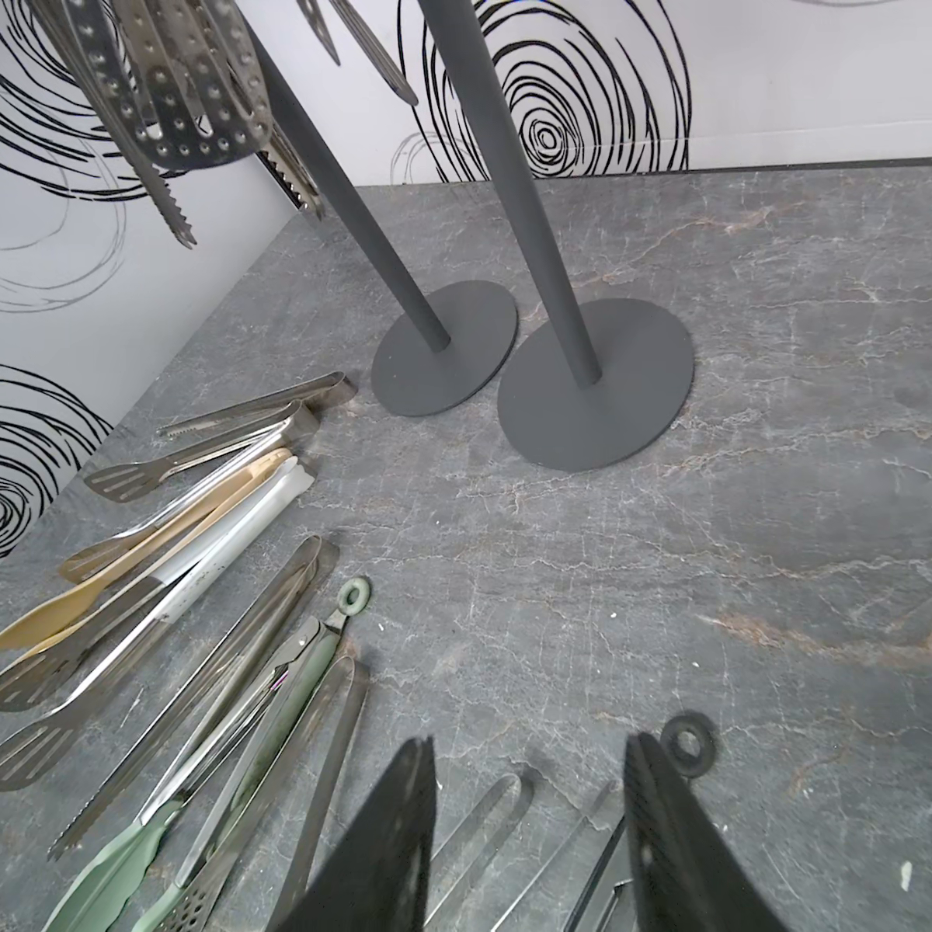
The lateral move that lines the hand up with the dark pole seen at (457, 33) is three centimetres to the left.
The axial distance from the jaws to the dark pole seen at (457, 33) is nineteen centimetres.
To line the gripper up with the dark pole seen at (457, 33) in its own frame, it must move fourteen centimetres up.
